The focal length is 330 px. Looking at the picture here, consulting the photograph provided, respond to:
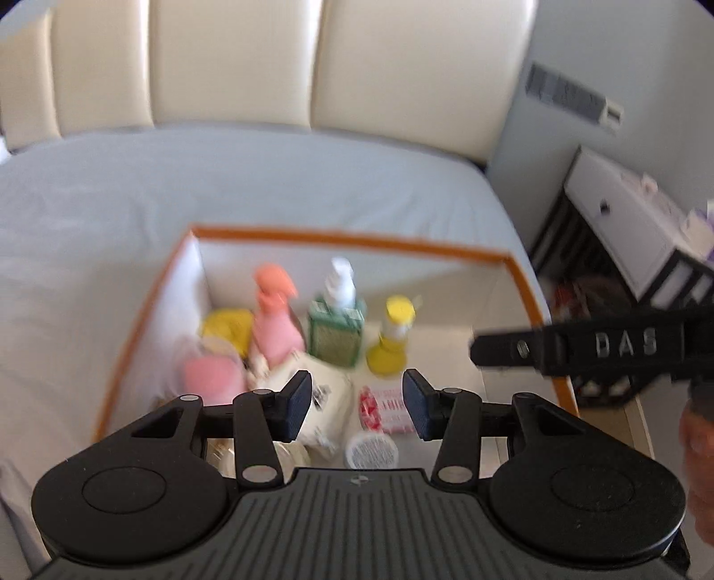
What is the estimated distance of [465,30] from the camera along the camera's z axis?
53.8 centimetres

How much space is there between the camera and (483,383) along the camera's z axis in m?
0.338

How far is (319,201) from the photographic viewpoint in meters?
0.541

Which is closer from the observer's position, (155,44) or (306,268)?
(306,268)

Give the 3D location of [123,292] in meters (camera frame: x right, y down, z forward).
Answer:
(-0.295, -0.006, 0.354)

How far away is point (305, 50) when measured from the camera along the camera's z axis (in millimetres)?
628

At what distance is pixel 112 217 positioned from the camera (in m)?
0.464

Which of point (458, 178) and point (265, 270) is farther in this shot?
point (458, 178)

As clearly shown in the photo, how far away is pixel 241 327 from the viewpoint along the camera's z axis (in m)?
0.323

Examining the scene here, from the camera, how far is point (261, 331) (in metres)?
0.289

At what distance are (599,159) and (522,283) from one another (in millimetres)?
767

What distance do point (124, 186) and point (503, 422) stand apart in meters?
0.728

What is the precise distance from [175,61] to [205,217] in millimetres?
592

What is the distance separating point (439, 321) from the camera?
37.9 centimetres

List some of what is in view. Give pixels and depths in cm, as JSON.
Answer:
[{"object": "white nightstand", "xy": [625, 214], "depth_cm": 55.7}]

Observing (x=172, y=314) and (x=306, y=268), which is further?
(x=306, y=268)

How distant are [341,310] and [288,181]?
392 mm

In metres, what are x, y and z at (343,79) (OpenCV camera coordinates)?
(-0.028, -0.518, 0.676)
